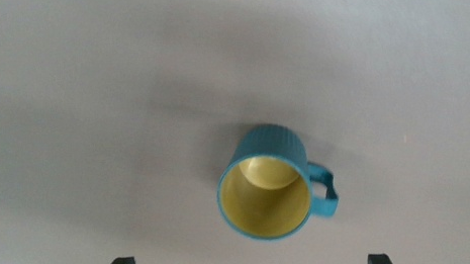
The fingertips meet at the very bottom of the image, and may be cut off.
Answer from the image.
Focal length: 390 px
the handle distance to camera - 0.348 m
gripper advance to level with the cup - 0.241 m
the handle lateral offset from jaws - Right by 0.053 m
